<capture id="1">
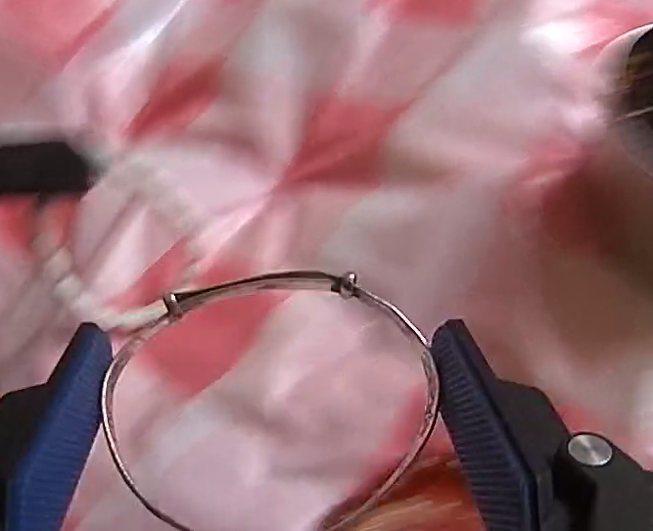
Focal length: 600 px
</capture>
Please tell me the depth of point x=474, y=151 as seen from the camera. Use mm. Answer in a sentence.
The distance from the camera to point x=474, y=151 is 227 mm.

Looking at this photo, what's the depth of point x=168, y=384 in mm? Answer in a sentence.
The z-distance from the camera to point x=168, y=384 is 189 mm.

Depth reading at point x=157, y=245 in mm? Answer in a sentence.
Along the camera's viewing axis, point x=157, y=245 is 228 mm out.

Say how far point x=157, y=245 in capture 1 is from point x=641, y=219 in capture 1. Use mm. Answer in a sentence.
Measured point to point, point x=157, y=245 in capture 1 and point x=641, y=219 in capture 1 are 175 mm apart.

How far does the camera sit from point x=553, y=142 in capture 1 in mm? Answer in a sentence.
The picture puts point x=553, y=142 in capture 1 at a depth of 225 mm.

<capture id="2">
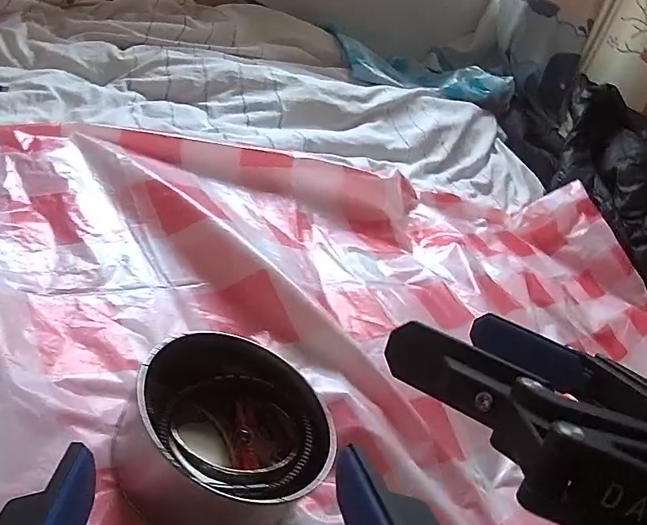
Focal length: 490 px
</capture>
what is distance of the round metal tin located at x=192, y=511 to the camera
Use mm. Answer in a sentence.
The distance between the lens and the round metal tin located at x=192, y=511 is 177 mm.

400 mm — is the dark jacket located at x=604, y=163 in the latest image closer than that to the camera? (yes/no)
no

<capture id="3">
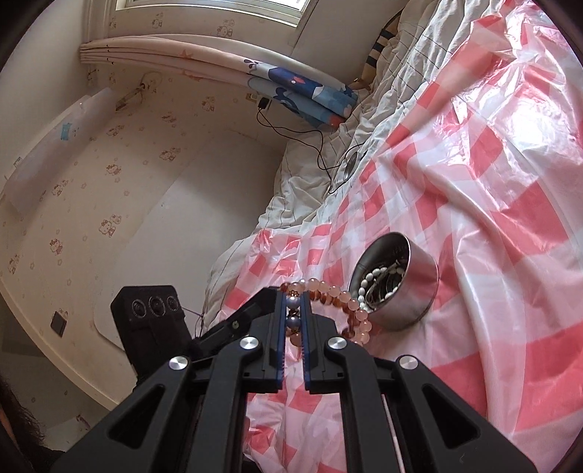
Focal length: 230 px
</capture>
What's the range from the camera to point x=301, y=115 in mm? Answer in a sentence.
The estimated depth of point x=301, y=115 from the camera is 1076 mm.

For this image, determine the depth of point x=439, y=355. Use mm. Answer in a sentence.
The estimated depth of point x=439, y=355 from the camera is 135 mm.

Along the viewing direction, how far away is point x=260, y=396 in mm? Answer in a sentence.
From the viewpoint of this photo, point x=260, y=396 is 356 mm away.

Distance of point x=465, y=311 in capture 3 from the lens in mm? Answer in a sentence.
Point x=465, y=311 in capture 3 appears at a camera distance of 130 mm.

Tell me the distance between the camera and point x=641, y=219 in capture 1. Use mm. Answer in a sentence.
The distance between the lens and point x=641, y=219 in capture 1 is 173 mm.

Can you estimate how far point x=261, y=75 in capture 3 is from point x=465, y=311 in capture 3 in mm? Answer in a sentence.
The 3D distance between point x=465, y=311 in capture 3 and point x=261, y=75 in capture 3 comes to 1006 mm.

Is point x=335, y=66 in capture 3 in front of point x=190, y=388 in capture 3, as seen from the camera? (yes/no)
no

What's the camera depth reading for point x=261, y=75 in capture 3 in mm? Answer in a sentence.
The camera is separated from point x=261, y=75 in capture 3 by 772 mm.

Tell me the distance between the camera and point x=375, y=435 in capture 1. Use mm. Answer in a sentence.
In camera coordinates, point x=375, y=435 in capture 1 has a depth of 177 mm.

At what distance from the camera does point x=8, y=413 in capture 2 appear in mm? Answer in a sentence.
Seen from the camera, point x=8, y=413 in capture 2 lies at a depth of 182 mm.

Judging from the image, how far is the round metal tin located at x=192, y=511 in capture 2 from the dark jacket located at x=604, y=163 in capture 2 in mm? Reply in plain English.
Straight-line distance, the round metal tin located at x=192, y=511 in capture 2 to the dark jacket located at x=604, y=163 in capture 2: 1047 mm.

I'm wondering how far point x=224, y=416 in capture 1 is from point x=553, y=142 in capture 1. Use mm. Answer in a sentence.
The segment joining point x=553, y=142 in capture 1 and point x=224, y=416 in capture 1 has a length of 160 mm.

